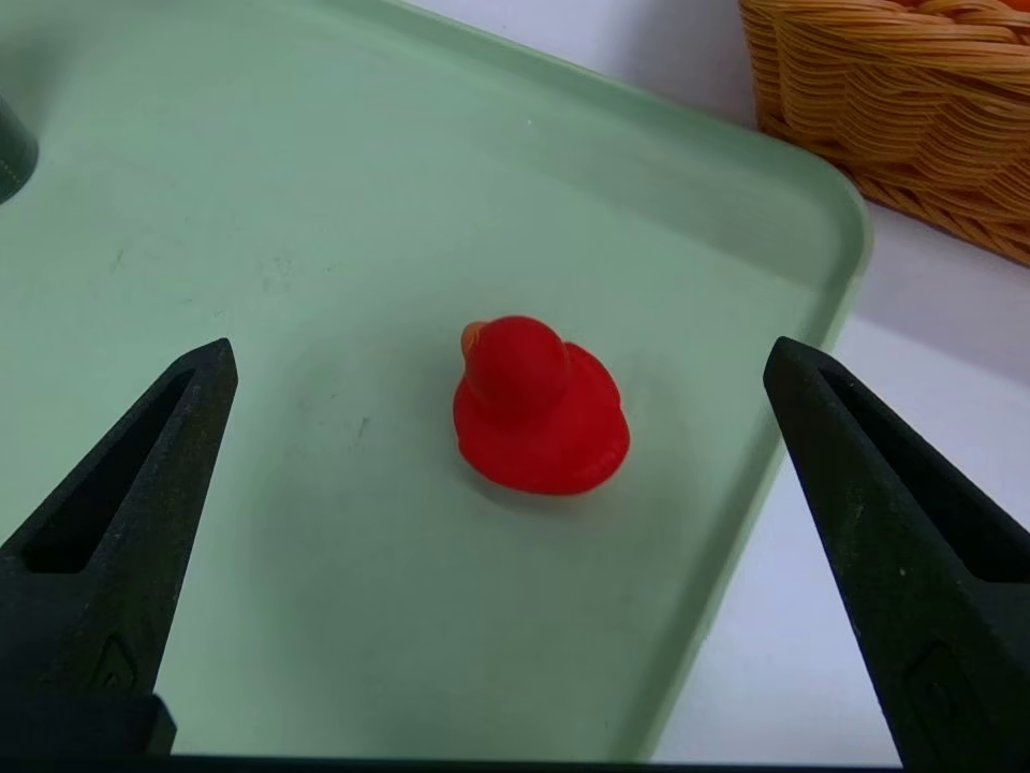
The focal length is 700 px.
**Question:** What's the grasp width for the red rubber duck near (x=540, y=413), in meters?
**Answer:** The red rubber duck near (x=540, y=413): about 0.046m.

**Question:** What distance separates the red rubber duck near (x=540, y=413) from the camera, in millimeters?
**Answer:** Around 178mm.

